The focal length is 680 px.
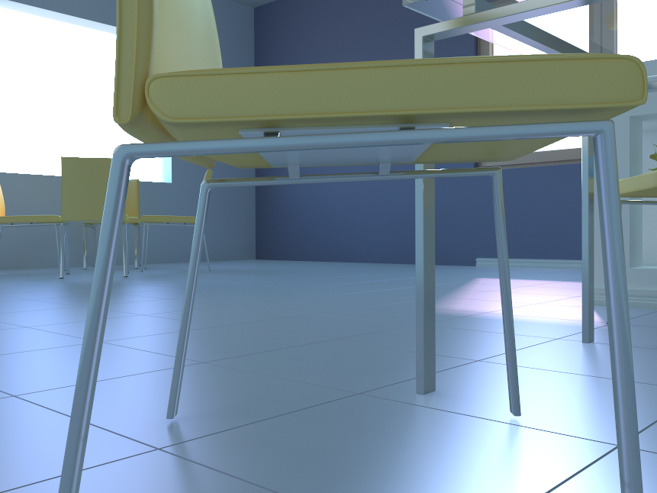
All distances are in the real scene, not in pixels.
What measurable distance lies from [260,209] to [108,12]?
223 centimetres

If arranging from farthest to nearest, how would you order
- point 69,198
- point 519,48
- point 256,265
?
1. point 256,265
2. point 69,198
3. point 519,48

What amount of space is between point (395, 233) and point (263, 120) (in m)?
5.08

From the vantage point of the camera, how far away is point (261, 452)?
76cm

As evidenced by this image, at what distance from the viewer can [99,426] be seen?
866 mm

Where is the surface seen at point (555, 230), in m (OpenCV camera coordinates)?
(1.56, -0.11, 4.64)

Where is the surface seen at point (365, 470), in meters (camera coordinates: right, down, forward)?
(0.04, 0.23, 0.70)

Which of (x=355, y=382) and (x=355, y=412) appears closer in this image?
(x=355, y=412)

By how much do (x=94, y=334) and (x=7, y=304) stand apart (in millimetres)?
2160

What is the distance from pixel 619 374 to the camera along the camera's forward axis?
20.5 inches

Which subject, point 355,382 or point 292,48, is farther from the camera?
point 292,48

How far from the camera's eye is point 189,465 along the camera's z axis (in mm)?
718

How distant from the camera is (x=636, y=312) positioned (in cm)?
205

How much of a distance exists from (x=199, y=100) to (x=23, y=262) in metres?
5.05

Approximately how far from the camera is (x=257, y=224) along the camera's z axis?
6.73m

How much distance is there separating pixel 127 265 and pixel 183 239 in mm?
2132

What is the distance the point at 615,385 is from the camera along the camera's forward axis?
0.53m

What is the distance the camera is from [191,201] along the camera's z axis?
6.19 metres

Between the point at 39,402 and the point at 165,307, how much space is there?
1295 millimetres

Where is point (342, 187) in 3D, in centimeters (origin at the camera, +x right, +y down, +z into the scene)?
(12, -52, 596)

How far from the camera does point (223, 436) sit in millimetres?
820

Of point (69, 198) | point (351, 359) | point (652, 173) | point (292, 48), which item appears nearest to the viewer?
point (351, 359)

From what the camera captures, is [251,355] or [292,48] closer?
[251,355]
